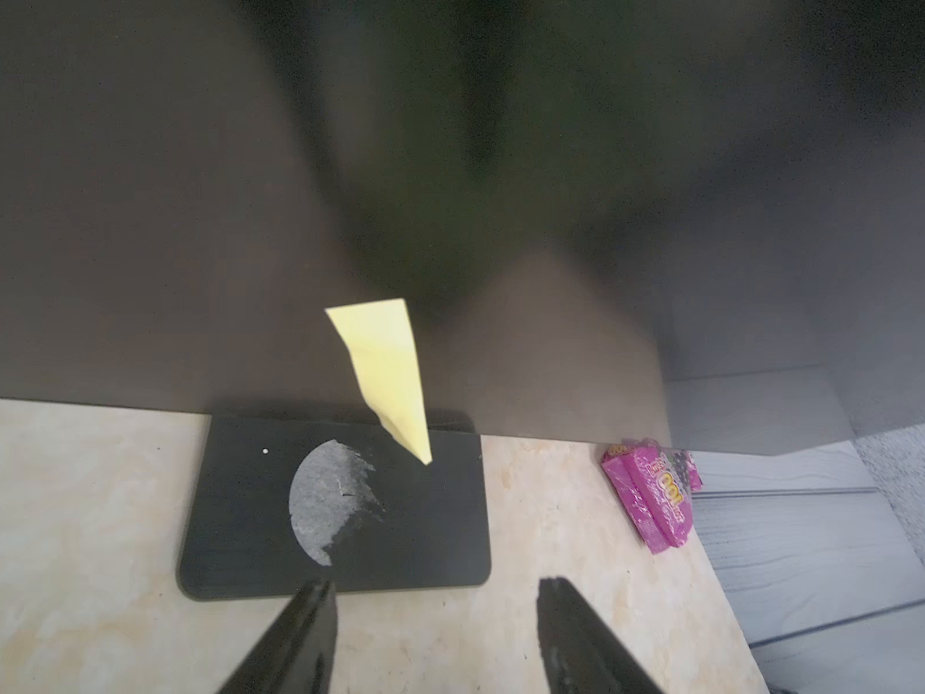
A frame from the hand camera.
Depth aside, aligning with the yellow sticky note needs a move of 0.7 centimeters left and 2.4 centimeters up.
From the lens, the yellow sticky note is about 12.3 centimeters away.
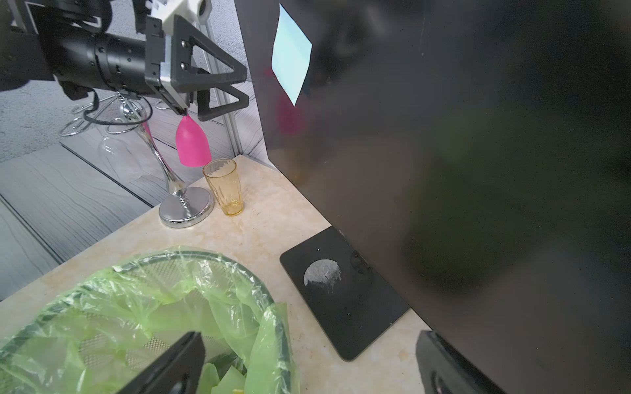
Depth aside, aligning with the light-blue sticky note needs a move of 2.4 centimeters left and 12.9 centimeters up.
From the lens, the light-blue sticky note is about 24.8 centimeters away.
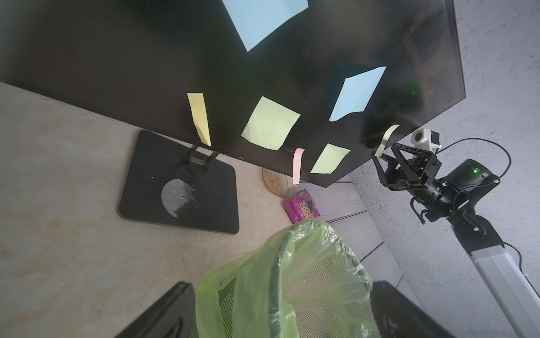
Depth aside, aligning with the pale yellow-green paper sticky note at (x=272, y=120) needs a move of 0.2 centimeters left and 2.4 centimeters up.
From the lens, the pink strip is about 40.2 centimeters away.
